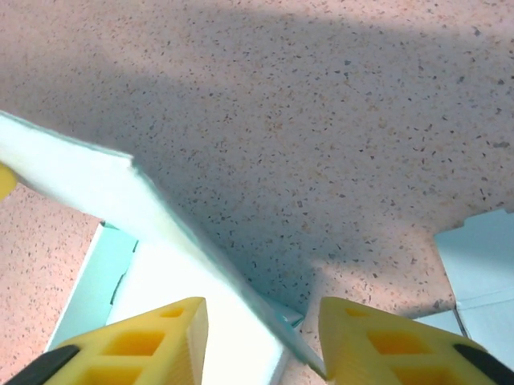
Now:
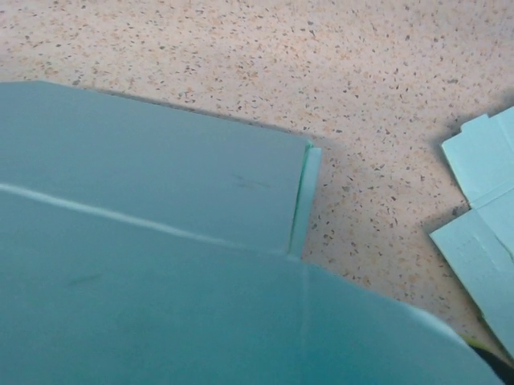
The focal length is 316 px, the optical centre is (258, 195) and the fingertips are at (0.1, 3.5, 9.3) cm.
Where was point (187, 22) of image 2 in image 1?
[234, 65]
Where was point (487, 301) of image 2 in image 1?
out of view
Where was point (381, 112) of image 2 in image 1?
[394, 179]
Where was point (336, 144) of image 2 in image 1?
[336, 209]
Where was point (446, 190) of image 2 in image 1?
[436, 279]
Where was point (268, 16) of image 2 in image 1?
[306, 55]
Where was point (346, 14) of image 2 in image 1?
[392, 47]
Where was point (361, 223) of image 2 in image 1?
[337, 291]
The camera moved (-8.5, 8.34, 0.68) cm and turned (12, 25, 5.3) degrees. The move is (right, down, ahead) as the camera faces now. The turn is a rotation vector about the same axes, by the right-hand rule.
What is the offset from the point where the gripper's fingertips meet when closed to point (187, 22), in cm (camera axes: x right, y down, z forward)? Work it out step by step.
In image 1: (234, 65)
Lens distortion: small
With the camera's turn undone = (234, 65) rotated by (-12, -25, -5.3) degrees = (76, 135)
Disparity in y = 135 − 22 = 113 px
Pixels from centre = 135 − 195 = -60 px
Depth = (focal length × move down − pixels from centre × move ahead) ÷ disparity = (316 × 8.34 − (-60) × 0.68) ÷ 113 = (2635.44 − (-40.8)) ÷ 113 = 2676.24 ÷ 113 = 23.7 cm
Right of the camera ≈ -5.4 cm
Down from the camera ≈ -13.2 cm
Offset = (right, down, depth) − fingertips = (-5.4, -13.2, 23.7) − (0.1, 3.5, 9.3) = (-5.5, -16.7, 14.4) cm
Between the fingers? no
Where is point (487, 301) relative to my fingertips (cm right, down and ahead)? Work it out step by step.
In image 1: out of view, so can't triangulate
Depth ≈ 15.2 cm
Right of the camera ≈ 11.2 cm
Down from the camera ≈ 5.2 cm
Offset = (right, down, depth) − fingertips = (11.2, 5.2, 15.2) − (0.1, 3.5, 9.3) = (11.1, 1.7, 5.9) cm
Between the fingers? no
